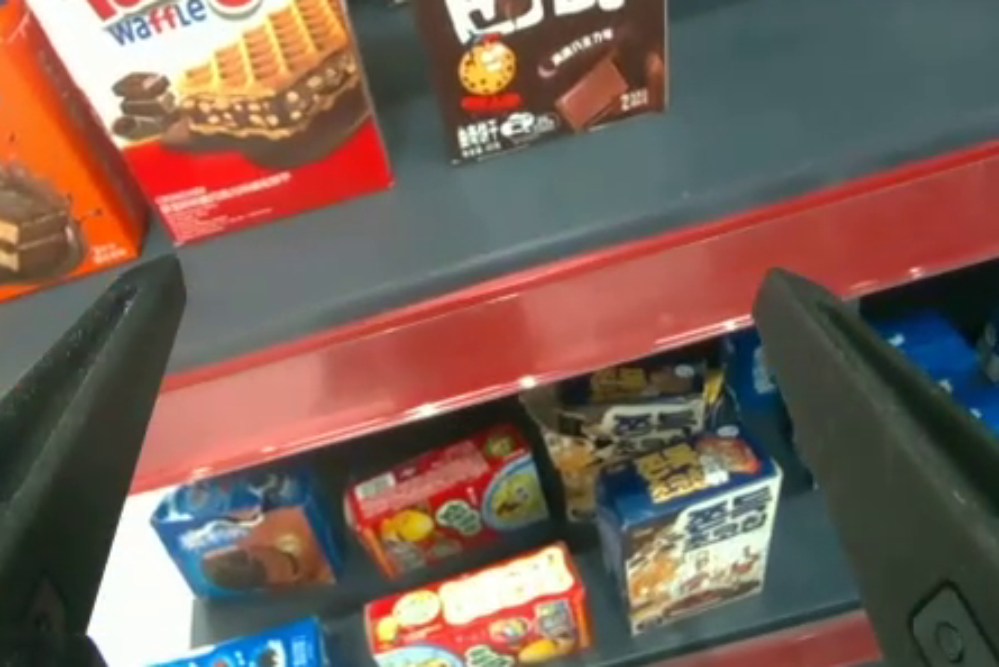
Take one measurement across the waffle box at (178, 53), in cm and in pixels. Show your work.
Physical size: about 9.6 cm
Endpoints: (76, 82), (342, 9)
Apparent size = sqrt((342 - 76)^2 + (82 - 9)^2) = 276 px
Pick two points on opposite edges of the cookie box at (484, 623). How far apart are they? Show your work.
Physical size: about 15.0 cm
Endpoints: (375, 658), (585, 592)
Apparent size = sqrt((585 - 375)^2 + (658 - 592)^2) = 220 px
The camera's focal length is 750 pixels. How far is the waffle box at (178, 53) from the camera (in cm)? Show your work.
Distance from the camera = focal length * physical size / apparent size = 750 * 9.6 / 276 = 26.1 cm
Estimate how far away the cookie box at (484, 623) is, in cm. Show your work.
Distance from the camera = focal length * physical size / apparent size = 750 * 15.0 / 220 = 51.1 cm
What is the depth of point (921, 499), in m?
0.086
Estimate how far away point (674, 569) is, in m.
0.508
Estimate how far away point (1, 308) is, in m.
0.315
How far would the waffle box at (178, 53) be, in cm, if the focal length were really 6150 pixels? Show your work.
Distance from the camera = focal length * physical size / apparent size = 6150 * 9.6 / 276 = 213.9 cm
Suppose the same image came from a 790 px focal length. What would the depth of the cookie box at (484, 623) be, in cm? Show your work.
Distance from the camera = focal length * physical size / apparent size = 790 * 15.0 / 220 = 53.9 cm
